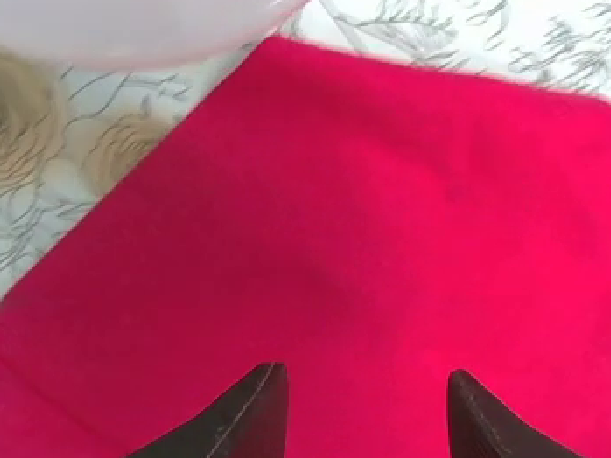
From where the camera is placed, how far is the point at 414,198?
0.19 meters

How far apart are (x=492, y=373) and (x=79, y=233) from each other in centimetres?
12.4

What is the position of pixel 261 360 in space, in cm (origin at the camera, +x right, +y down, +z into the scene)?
(-1.2, 3.8, 19.7)

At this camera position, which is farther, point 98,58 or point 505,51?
point 505,51

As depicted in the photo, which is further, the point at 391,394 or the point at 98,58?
the point at 391,394

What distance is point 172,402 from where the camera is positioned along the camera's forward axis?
196 mm

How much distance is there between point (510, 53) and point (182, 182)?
98mm

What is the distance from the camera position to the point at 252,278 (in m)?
0.19

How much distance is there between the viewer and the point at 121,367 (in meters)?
0.20

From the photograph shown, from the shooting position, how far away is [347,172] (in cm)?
19.0

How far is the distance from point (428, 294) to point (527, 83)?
0.07 metres

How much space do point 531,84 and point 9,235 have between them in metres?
0.15

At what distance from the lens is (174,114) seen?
19.0 centimetres

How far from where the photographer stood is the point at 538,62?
195 mm

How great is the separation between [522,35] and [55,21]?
0.474 ft

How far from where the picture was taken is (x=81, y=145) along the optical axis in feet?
0.62

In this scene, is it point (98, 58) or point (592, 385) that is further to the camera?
point (592, 385)

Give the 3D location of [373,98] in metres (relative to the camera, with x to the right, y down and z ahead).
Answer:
(0.019, -0.035, 0.191)

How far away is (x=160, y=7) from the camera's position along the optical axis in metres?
0.09

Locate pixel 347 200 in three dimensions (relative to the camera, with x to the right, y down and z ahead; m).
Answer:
(0.012, -0.008, 0.191)

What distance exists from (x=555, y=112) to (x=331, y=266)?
7.8 centimetres
